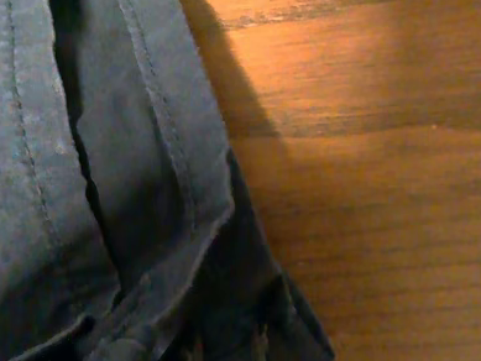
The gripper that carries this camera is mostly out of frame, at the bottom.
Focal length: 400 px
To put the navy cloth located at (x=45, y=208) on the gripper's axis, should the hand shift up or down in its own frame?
up

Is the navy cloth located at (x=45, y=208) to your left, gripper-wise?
yes

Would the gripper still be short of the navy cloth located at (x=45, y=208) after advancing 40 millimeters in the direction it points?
no

